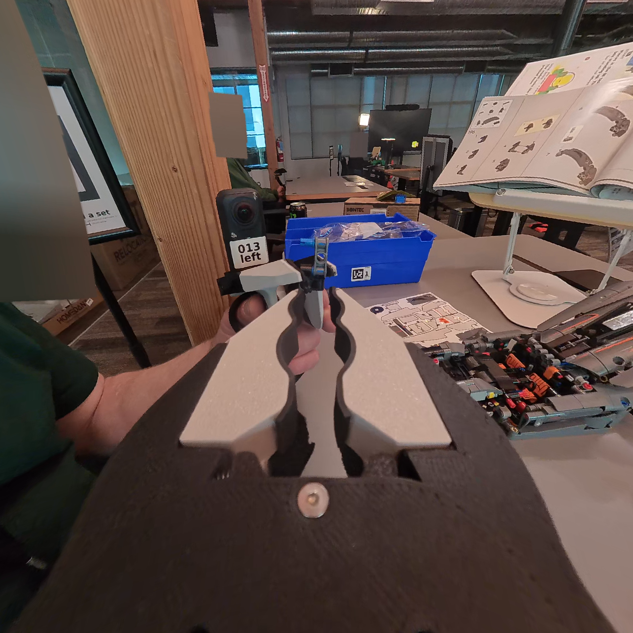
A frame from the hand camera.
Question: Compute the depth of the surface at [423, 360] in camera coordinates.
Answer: 87 millimeters.

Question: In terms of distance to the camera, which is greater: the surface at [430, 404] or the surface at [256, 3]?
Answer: The surface at [256, 3].

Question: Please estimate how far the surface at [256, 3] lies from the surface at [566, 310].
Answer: 5581 millimeters.

